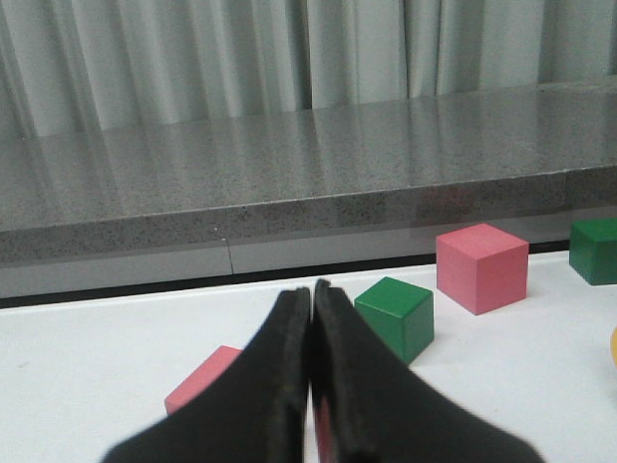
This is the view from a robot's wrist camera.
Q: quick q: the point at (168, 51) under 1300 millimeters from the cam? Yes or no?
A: yes
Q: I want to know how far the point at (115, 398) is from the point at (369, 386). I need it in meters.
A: 0.390 meters
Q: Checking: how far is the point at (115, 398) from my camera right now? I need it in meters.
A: 0.407 meters
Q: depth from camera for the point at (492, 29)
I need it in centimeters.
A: 94.7 centimeters
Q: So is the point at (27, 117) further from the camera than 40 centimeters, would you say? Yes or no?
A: yes
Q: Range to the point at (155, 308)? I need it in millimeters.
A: 527 millimeters
